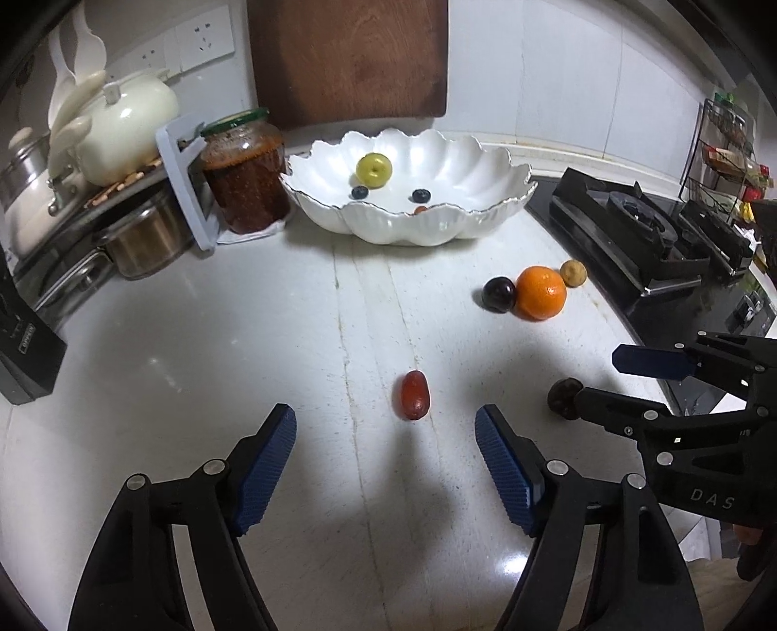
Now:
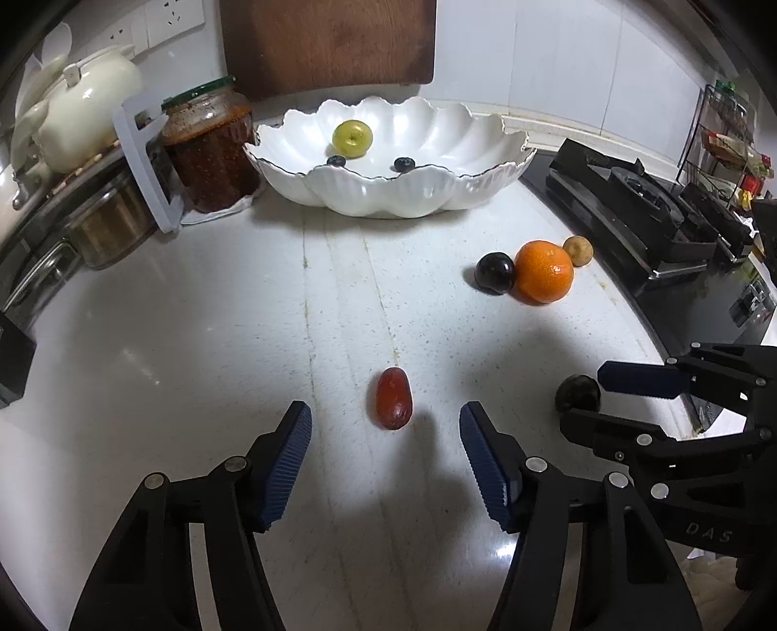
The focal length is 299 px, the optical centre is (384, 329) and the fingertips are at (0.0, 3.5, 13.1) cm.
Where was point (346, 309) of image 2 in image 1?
[374, 323]
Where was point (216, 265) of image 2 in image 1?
[254, 282]
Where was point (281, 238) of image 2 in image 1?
[313, 260]
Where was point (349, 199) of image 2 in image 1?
[376, 231]
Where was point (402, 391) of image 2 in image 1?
[422, 389]
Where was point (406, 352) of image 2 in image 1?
[424, 360]
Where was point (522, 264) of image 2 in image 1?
[521, 286]
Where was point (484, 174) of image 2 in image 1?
[490, 210]
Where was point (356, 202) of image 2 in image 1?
[382, 233]
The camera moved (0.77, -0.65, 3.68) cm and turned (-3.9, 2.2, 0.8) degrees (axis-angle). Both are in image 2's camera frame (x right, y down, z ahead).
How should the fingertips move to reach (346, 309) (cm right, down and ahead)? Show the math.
Match in image 1: (374, 323)
Lens distortion: small
Without the rotation = (374, 323) rotated by (3.9, -2.2, -0.8) degrees = (362, 303)
Disparity in x = 362 − 346 = 16 px
Pixels from centre = 362 − 384 = -22 px
Depth = (focal length × move right − pixels from centre × move ahead) ÷ disparity = (299 × 0.77 − (-22) × 3.68) ÷ 16 = (230.23 − (-80.96)) ÷ 16 = 311.19 ÷ 16 = 19.4 cm
Right of the camera = (x − centre x) × depth ÷ focal length = (346 − 384) × 19.4 ÷ 299 = -2.5 cm
Down from the camera = (y − centre y) × depth ÷ focal length = (309 − 329) × 19.4 ÷ 299 = -1.3 cm
Offset = (right, down, depth) − fingertips = (-2.5, -1.3, 19.4) − (0.0, 3.5, 13.1) = (-2.5, -4.8, 6.3) cm
Between the fingers? no
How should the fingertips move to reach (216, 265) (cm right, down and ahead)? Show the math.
Match in image 1: (254, 282)
Lens distortion: too large to triangulate
Estimated depth ≈ 22.3 cm
Right of the camera ≈ -14.3 cm
Down from the camera ≈ -5.5 cm
Offset = (right, down, depth) − fingertips = (-14.3, -5.5, 22.3) − (0.0, 3.5, 13.1) = (-14.3, -9.0, 9.2) cm
Between the fingers? no
